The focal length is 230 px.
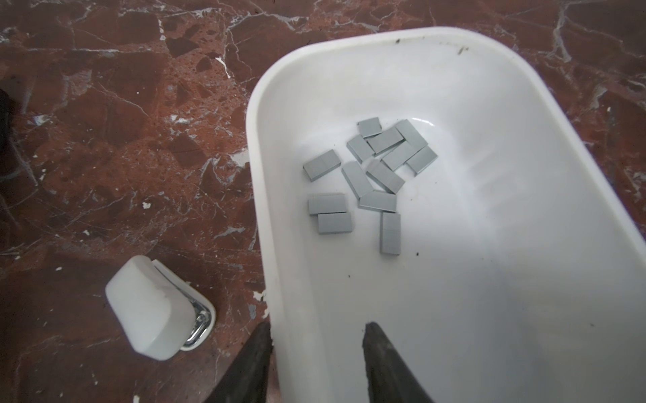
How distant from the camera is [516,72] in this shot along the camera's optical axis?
5.16 inches

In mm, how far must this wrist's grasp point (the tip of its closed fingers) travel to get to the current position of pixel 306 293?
54

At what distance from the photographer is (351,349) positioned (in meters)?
0.141

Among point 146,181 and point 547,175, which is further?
point 146,181

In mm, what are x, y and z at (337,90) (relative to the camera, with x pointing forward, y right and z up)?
(157, 16, 73)

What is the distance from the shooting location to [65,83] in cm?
20.0

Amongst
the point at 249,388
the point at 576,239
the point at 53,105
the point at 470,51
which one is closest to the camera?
the point at 249,388

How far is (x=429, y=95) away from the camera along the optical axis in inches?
6.67

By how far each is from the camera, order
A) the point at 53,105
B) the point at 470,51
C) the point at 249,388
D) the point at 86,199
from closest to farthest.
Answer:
the point at 249,388, the point at 470,51, the point at 86,199, the point at 53,105

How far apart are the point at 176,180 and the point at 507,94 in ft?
0.761

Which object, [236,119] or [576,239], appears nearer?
[576,239]

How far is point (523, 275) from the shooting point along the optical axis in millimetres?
145

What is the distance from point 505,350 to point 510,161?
11.1 cm

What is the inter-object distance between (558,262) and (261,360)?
163 millimetres

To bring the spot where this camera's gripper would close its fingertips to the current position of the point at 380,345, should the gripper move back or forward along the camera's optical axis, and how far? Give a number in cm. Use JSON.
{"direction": "back", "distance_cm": 1.8}

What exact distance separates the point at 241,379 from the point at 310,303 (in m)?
0.085

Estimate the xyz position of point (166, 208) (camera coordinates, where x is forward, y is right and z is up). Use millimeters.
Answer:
(168, -110, -3)

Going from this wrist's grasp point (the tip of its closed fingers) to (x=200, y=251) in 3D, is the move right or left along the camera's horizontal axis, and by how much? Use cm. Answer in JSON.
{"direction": "left", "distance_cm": 7.9}

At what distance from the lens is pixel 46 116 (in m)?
0.190

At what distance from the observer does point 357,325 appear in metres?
0.145

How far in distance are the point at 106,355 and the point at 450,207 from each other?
0.247 m

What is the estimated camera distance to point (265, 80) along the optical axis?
12.4cm

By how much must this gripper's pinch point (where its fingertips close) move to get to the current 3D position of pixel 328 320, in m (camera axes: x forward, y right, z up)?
(0.051, 0.010, -0.020)

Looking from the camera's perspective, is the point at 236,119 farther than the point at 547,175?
Yes

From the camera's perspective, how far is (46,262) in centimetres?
15.5

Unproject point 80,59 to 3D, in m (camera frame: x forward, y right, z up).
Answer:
(0.208, -0.215, 0.124)

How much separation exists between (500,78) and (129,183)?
0.263 meters
